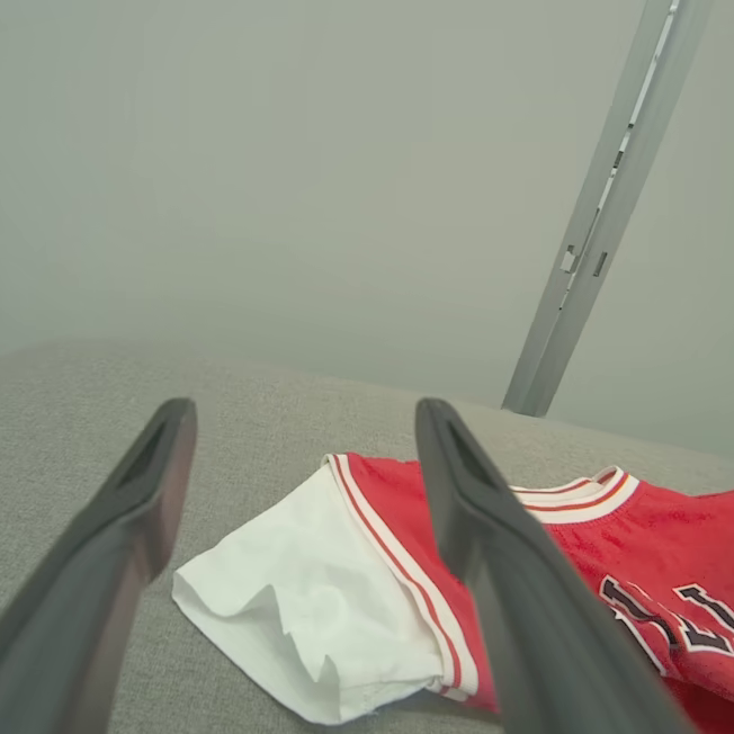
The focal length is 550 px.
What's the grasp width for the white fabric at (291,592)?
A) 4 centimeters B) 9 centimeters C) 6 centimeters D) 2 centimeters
B
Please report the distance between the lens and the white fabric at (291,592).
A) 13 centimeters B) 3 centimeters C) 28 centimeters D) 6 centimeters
C
